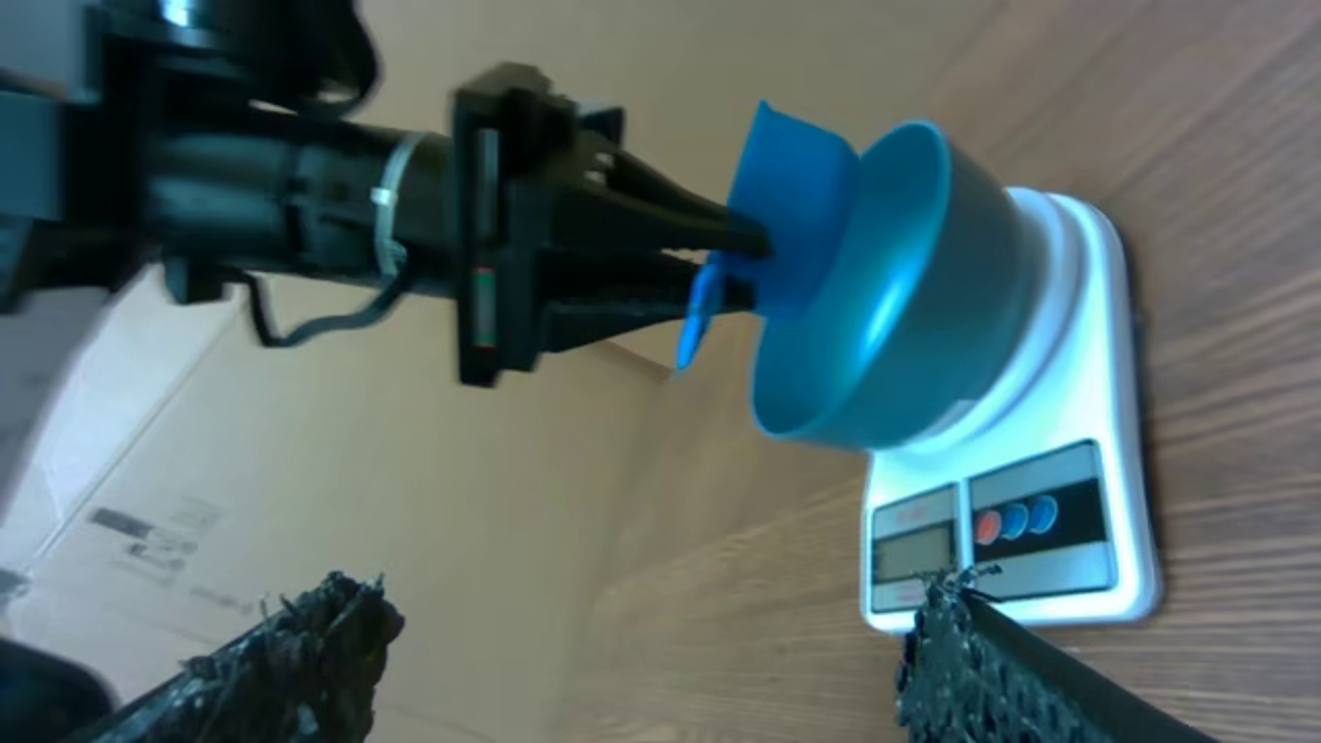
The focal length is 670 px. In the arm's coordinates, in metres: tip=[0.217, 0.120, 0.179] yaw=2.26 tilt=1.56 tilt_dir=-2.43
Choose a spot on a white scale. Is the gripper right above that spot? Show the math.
White scale: pixel (1012, 492)
Going straight down, the gripper lands: below the picture
Gap right in the picture ≈ -0.020 m
Gap up in the picture ≈ 0.158 m
Picture right, in the arm's axes = (cos(yaw), sin(yaw)) = (cos(2.26), sin(2.26)) = (-0.636, 0.772)
Picture up, in the arm's axes = (-sin(yaw), cos(yaw)) = (-0.772, -0.636)
Move = gap right × picture right + gap up × picture up = -0.020 × (-0.636, 0.772) + 0.158 × (-0.772, -0.636) = (-0.109, -0.116) m
New position = tip + move = (0.217, 0.120) + (-0.109, -0.116) = (0.108, 0.004) m
Distance to move = √((-0.109)² + (-0.116)²) = 0.159 m
Lined up (within 0.02 m)? 0.159 ≥ 0.02, so no
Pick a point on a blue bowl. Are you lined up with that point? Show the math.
Blue bowl: pixel (896, 347)
Going straight down, the gripper lands: below the picture
Gap right in the picture ≈ 0.009 m
Gap up in the picture ≈ 0.173 m
Picture right, in the arm's axes = (cos(yaw), sin(yaw)) = (cos(2.26), sin(2.26)) = (-0.636, 0.772)
Picture up, in the arm's axes = (-sin(yaw), cos(yaw)) = (-0.772, -0.636)
Move = gap right × picture right + gap up × picture up = 0.009 × (-0.636, 0.772) + 0.173 × (-0.772, -0.636) = (-0.139, -0.103) m
New position = tip + move = (0.217, 0.120) + (-0.139, -0.103) = (0.078, 0.017) m
Distance to move = √((-0.139)² + (-0.103)²) = 0.173 m
Lined up (within 0.02 m)? 0.173 ≥ 0.02, so no
